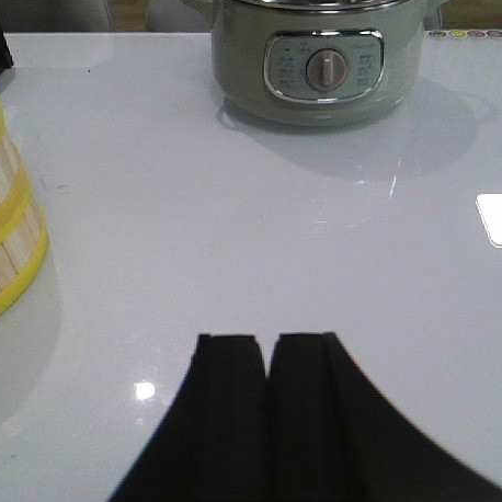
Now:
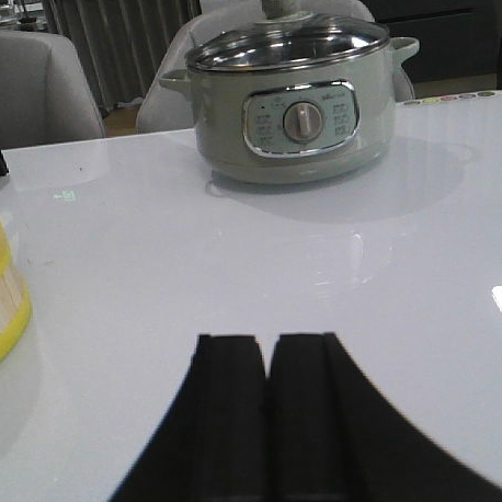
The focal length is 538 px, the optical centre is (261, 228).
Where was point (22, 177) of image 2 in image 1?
[29, 73]
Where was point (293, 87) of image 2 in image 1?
[320, 32]
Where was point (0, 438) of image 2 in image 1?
[27, 373]
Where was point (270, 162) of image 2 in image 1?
[287, 105]
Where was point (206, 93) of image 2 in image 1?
[229, 22]
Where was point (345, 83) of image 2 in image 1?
[375, 33]
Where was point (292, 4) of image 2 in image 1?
out of view
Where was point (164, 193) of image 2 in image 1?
[176, 116]
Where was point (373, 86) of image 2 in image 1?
[403, 35]
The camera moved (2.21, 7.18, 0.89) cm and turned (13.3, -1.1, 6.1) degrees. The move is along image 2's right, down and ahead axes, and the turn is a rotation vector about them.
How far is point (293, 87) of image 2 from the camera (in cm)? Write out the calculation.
Match in image 1: (320, 32)
Lens distortion: small
Corrected for the turn = (320, 32) rotated by (-13.3, 1.1, -6.1) degrees = (313, 159)
Shift in y = 159 - 87 = 72 px
Pixels from centre = 159 - 228 = -69 px
Depth = (focal length · move down - pixels from centre · move ahead) / shift = (538 · 7.18 - (-69) · 0.89) / 72 = (3862.84 - (-61.41)) / 72 = 3924.25 / 72 = 54.5 cm
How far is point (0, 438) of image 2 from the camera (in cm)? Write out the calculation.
Match in image 1: (27, 373)
Lens distortion: small
Corrected for the turn = (27, 373) rotated by (-13.3, 1.1, -6.1) degrees = (41, 544)
Shift in y = 544 - 438 = 106 px
Pixels from centre = 544 - 228 = 316 px
Depth = (focal length · move down - pixels from centre · move ahead) / shift = (538 · 7.18 - 316 · 0.89) / 106 = (3862.84 - 281.24) / 106 = 3581.6 / 106 = 33.8 cm
